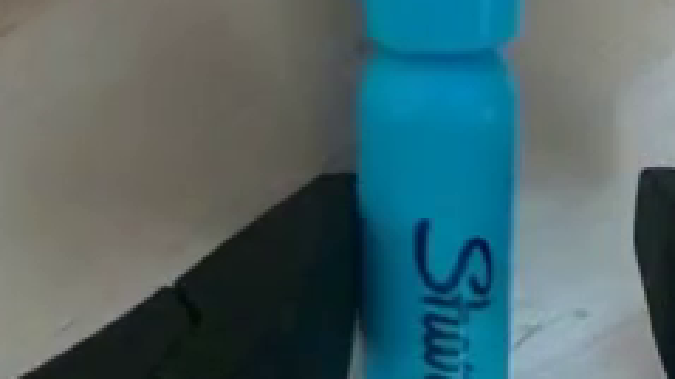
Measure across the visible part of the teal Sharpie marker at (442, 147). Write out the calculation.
True size ≈ 1.5 cm
Endpoints: (360, 147), (515, 147)
Size in the image = 515 − 360 = 155 px
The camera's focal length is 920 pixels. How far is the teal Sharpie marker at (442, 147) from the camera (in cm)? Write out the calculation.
Distance from the camera = focal length × true size ÷ size in the image = 920 × 1.5 ÷ 155 = 8.9 cm
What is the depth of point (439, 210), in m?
0.091
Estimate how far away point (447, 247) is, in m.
0.091
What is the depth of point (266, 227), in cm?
8.7
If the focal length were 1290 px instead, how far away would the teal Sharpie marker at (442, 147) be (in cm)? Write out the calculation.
Distance from the camera = focal length × true size ÷ size in the image = 1290 × 1.5 ÷ 155 = 12.5 cm
